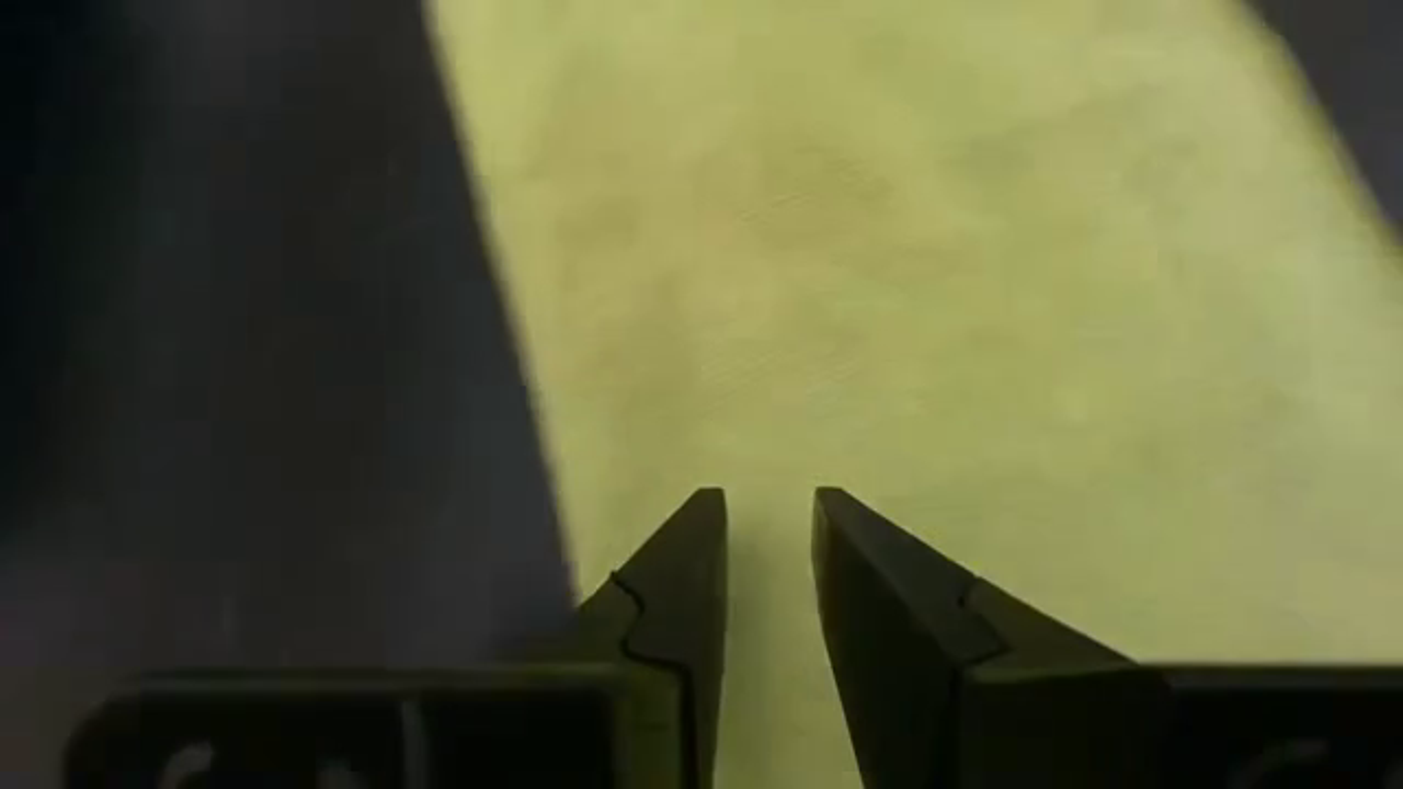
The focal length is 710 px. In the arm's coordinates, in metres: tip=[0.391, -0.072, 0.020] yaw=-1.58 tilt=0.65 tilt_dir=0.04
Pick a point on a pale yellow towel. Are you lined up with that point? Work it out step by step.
Pale yellow towel: at (948, 253)
Where the gripper would land if it went straight down: (768, 537)
Error right in the image ≈ 0.037 m
Error up in the image ≈ 0.054 m
Image right, in the arm's axes = (cos(yaw), sin(yaw)) = (cos(-1.58), sin(-1.58)) = (-0.009, -1.000)
Image up, in the arm's axes = (-sin(yaw), cos(yaw)) = (1.000, -0.009)
Move = error right × image right + error up × image up = 0.037 × (-0.009, -1.000) + 0.054 × (1.000, -0.009) = (0.054, -0.037) m
New position = tip + move = (0.391, -0.072) + (0.054, -0.037) = (0.445, -0.109) m
Length of the move = √(0.054² + (-0.037)²) = 0.065 m
Lined up (within 0.02 m)? 0.065 ≥ 0.02, so no
